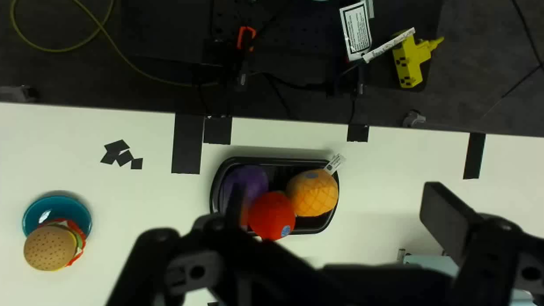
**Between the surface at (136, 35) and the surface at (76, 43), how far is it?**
Roughly 0.888 meters in a straight line.

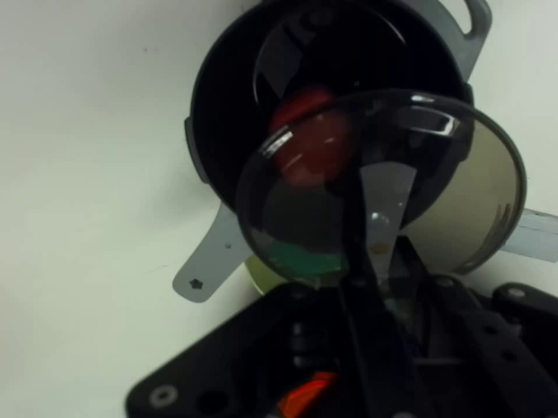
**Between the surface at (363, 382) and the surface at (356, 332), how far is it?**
Roughly 0.018 meters in a straight line.

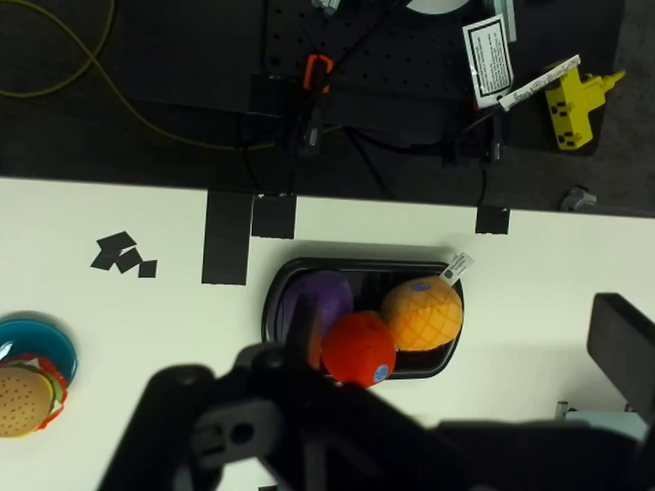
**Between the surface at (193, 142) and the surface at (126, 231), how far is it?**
Roughly 0.833 meters in a straight line.

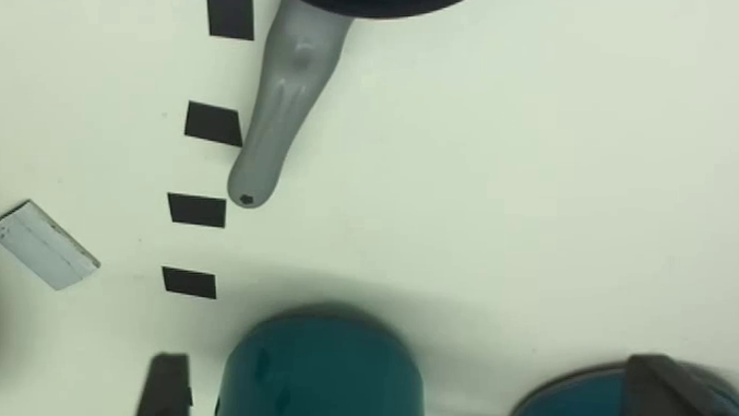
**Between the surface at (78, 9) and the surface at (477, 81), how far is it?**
Roughly 0.162 meters in a straight line.

